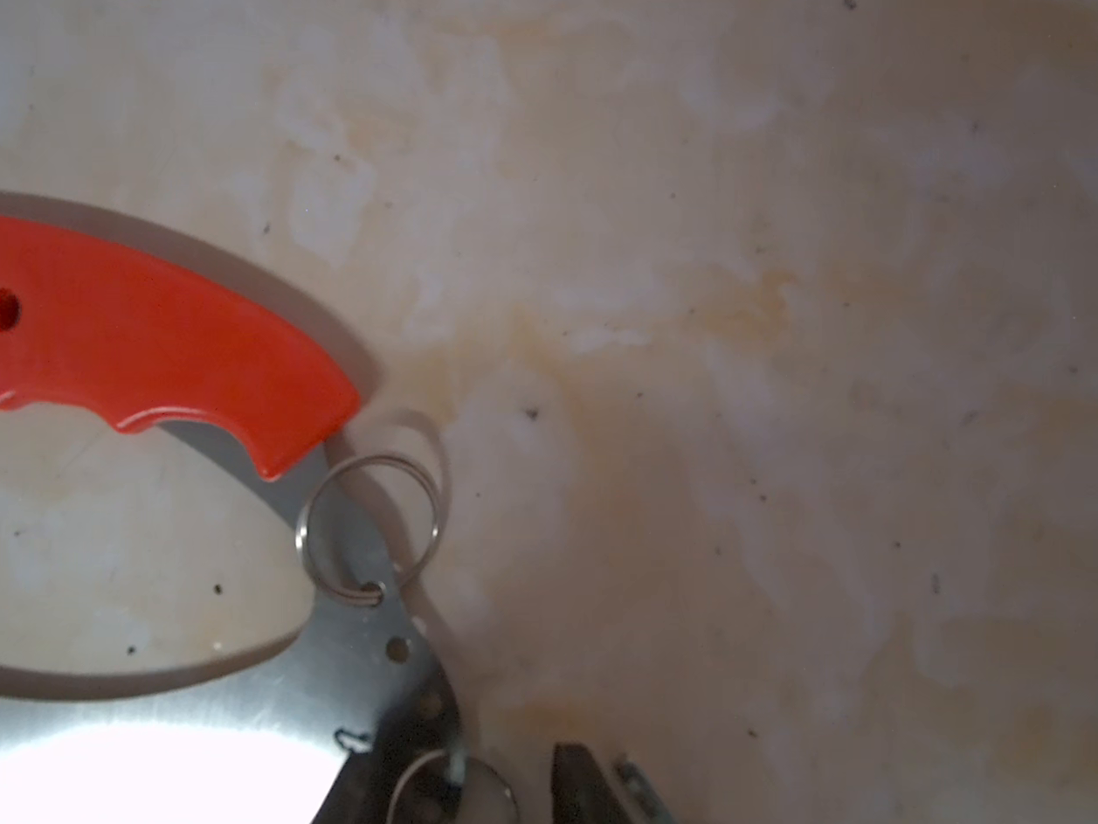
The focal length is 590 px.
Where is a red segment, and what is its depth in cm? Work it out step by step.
Pixel: (27, 310)
Edge pixels: (1, 407), (37, 223)
Span in the image = √((37 − 1)² + (407 − 223)²) = 187 px
Real span ≈ 2.9 cm
Distance from the camera = focal length × real span ÷ span in the image = 590 × 2.9 ÷ 187 = 9.1 cm
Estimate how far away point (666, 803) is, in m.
0.101
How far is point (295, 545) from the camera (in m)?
0.102
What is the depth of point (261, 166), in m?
0.101
